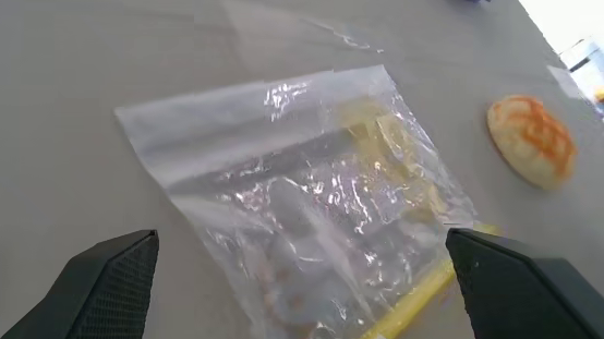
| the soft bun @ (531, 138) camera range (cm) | 37.2 |
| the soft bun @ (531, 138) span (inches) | 3.7 |
